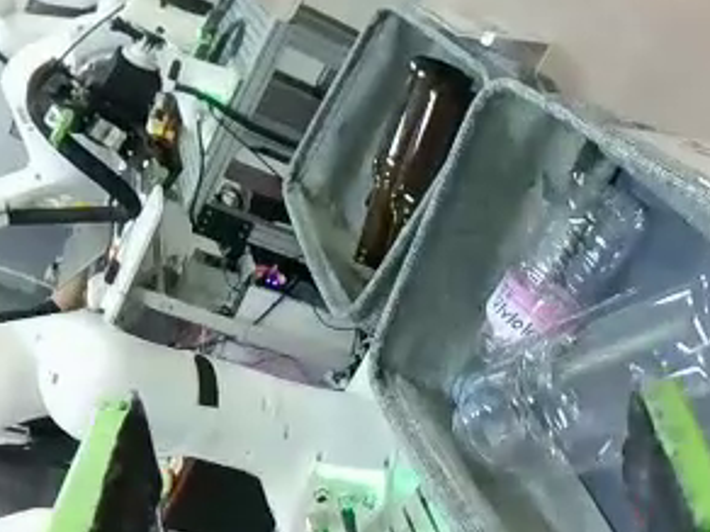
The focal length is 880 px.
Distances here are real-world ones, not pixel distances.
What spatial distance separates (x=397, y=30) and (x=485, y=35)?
148 millimetres

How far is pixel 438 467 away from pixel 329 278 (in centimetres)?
26.6

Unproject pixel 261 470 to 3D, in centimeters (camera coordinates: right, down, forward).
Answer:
(-10.1, 22.3, 94.4)

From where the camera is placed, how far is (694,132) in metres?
0.505

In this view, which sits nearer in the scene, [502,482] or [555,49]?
[502,482]

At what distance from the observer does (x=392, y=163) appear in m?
0.760

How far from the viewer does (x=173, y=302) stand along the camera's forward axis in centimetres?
238.6

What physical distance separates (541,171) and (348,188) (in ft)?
1.175

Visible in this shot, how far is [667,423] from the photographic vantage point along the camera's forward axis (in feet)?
0.407

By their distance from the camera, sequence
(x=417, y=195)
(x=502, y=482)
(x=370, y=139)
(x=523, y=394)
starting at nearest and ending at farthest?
(x=502, y=482)
(x=523, y=394)
(x=417, y=195)
(x=370, y=139)

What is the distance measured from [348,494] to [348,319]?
1.148 ft

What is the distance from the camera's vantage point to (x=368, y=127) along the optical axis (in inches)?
34.54

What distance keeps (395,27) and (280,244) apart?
175.9cm

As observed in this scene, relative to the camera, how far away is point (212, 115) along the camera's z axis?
2111 mm

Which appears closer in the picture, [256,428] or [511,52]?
[511,52]

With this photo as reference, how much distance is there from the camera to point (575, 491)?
1.616 ft

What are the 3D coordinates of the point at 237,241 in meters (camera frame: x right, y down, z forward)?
(-0.337, -0.067, 2.513)

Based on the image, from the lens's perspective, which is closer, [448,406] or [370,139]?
[448,406]

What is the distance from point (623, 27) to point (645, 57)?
0.143ft

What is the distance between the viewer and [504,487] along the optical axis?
0.509 meters

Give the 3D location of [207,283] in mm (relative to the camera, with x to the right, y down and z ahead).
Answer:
(-433, 53, 2580)

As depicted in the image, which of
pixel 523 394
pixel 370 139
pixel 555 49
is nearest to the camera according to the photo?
pixel 523 394

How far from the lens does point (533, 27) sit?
2.359 feet
